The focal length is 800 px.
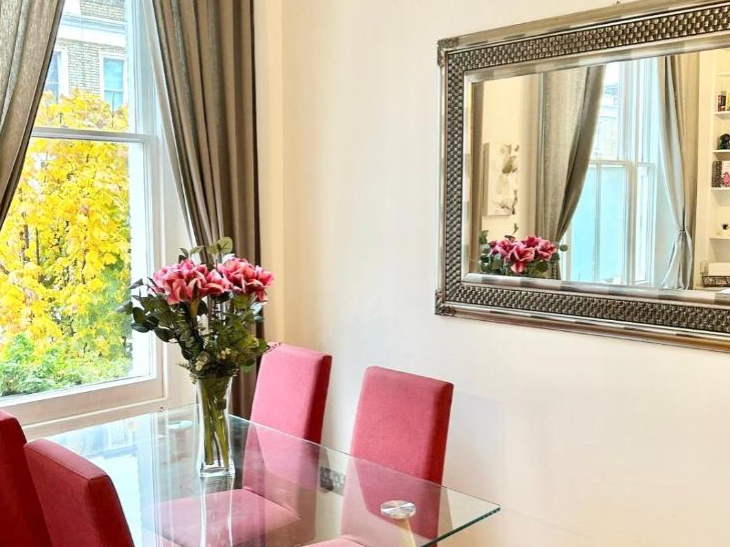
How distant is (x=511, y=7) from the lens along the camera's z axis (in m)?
2.51

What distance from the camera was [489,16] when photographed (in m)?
2.58

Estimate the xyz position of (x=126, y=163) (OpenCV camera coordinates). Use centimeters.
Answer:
(-92, -43, 310)

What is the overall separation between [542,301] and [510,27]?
85 centimetres

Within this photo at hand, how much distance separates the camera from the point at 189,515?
2027 mm

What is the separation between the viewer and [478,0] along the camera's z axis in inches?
102

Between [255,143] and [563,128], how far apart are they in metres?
1.44

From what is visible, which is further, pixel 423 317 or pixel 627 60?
pixel 423 317

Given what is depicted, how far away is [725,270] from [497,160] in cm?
79

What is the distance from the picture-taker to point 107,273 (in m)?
3.05

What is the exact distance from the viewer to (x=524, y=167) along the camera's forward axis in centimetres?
250

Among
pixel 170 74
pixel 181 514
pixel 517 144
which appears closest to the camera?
pixel 181 514

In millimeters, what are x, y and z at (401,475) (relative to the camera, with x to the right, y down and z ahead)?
(104, 582, 2305)

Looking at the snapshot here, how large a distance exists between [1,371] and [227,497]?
1164 millimetres

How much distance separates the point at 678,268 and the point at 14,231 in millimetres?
2165

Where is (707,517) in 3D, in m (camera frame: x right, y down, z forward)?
(0.92, 0.65, 2.15)

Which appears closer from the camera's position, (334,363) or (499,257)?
(499,257)

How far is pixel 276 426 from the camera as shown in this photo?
9.25ft

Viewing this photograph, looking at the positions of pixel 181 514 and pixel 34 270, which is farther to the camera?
pixel 34 270

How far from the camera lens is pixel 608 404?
235 centimetres

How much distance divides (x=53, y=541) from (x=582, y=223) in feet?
5.37

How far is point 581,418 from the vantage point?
2411mm

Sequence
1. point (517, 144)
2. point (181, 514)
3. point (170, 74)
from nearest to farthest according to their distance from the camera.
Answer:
point (181, 514) → point (517, 144) → point (170, 74)
